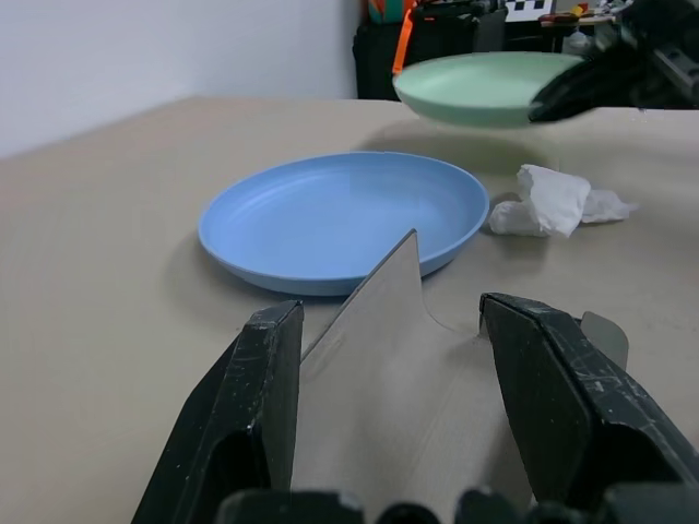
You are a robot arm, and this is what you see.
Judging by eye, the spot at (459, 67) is 19 inches from the camera.
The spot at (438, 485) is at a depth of 6 inches.
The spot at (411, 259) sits 8 inches from the camera.
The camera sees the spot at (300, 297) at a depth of 10 inches.
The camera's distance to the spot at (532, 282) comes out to 9 inches.
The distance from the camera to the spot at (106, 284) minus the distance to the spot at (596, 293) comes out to 2 inches.
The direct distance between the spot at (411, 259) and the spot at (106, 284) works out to 8 inches.
